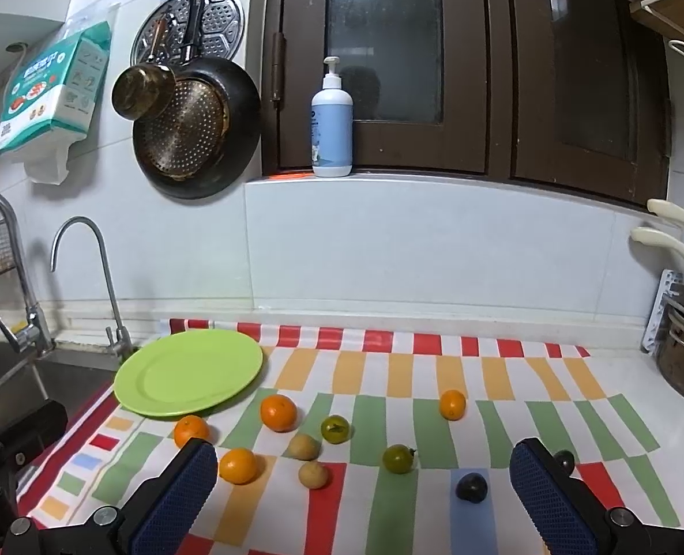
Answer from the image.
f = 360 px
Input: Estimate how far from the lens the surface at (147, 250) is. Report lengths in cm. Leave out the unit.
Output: 56.2
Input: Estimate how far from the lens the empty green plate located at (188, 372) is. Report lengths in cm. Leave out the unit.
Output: 45.4
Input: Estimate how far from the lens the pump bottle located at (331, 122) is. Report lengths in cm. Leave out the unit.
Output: 47.4
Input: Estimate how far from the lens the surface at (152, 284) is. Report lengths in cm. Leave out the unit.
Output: 58.2
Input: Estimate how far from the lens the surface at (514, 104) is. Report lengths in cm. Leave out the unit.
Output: 48.7
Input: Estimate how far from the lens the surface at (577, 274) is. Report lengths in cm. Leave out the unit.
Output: 48.7
